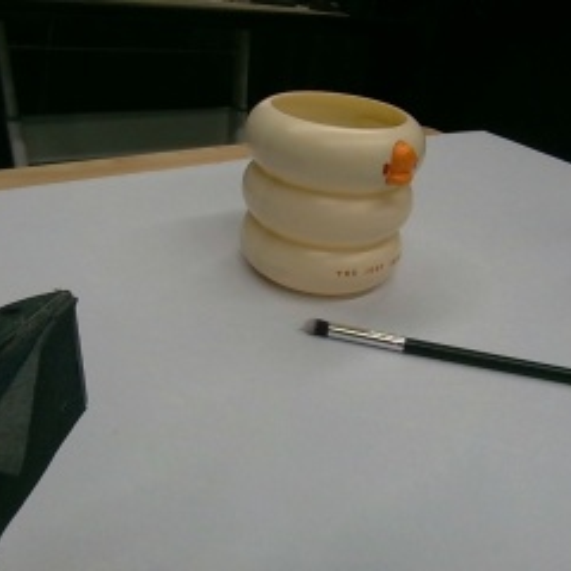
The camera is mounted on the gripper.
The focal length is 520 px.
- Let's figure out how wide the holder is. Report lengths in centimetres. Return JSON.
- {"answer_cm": 10}
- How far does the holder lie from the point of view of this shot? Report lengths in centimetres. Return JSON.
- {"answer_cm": 27}
